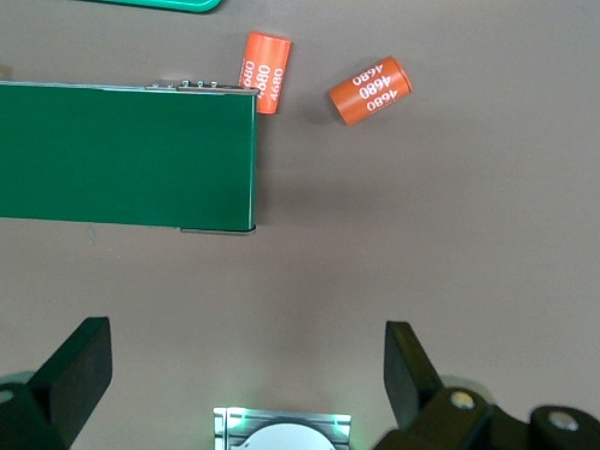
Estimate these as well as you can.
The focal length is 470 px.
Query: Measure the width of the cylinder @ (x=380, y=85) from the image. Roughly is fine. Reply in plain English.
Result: From the image, the width of the cylinder @ (x=380, y=85) is estimated at 5 centimeters.
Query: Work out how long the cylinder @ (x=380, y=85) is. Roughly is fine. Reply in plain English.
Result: Measured along its longest side, the cylinder @ (x=380, y=85) is about 8 centimeters.
